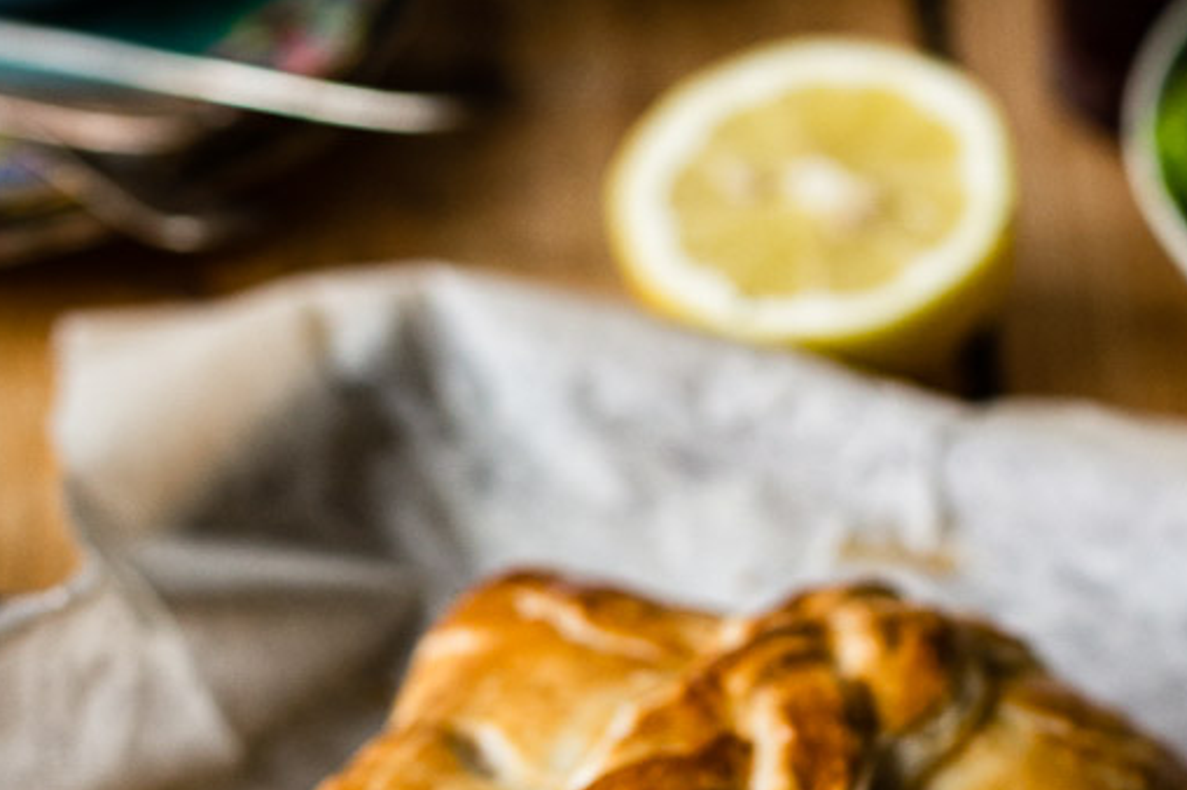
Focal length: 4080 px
How far into the scene is the halved lemon, counting from the camera in centimeters? The camera is 65.0 centimeters from the halved lemon.
Which is nearest the camera out of the surface at (568, 153) and the surface at (924, 510)? The surface at (924, 510) is the nearer one.
If I'm looking through this camera, how far away is the surface at (681, 169) in centimeters? 66.0 centimeters or so.
What is the distance between the camera and the surface at (615, 676) in centimeters? I'd estimate 55.0 centimeters.
What's the distance between the halved lemon @ (818, 202) and the surface at (924, 510) in centimeters? roughly 6.6 centimeters
